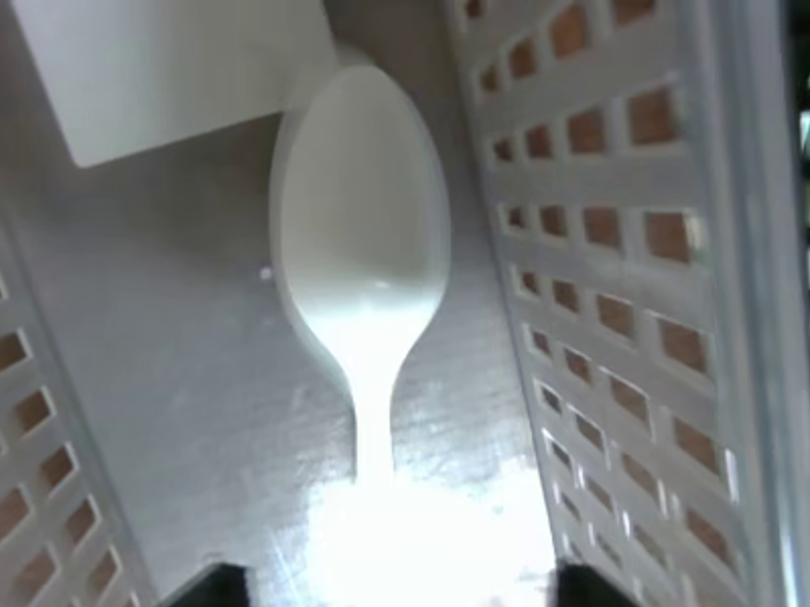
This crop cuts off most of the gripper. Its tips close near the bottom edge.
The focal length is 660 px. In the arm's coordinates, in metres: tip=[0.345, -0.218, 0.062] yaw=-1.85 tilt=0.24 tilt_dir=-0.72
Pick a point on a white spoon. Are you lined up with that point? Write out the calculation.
White spoon: pixel (360, 199)
Where the gripper would land: (362, 441)
Gap right in the picture: about -0.001 m
Gap up in the picture: about 0.057 m
Picture right, in the arm's axes = (cos(yaw), sin(yaw)) = (cos(-1.85), sin(-1.85)) = (-0.276, -0.961)
Picture up, in the arm's axes = (-sin(yaw), cos(yaw)) = (0.961, -0.276)
Move = gap right * picture right + gap up * picture up = -0.001 * (-0.276, -0.961) + 0.057 * (0.961, -0.276) = (0.055, -0.015) m
Goal = tip + move = (0.345, -0.218) + (0.055, -0.015) = (0.400, -0.233) m
Distance to move = sqrt(0.055^2 + (-0.015)^2) = 0.057 m
Lined up (within 0.02 m)? 0.057 >= 0.02, so no
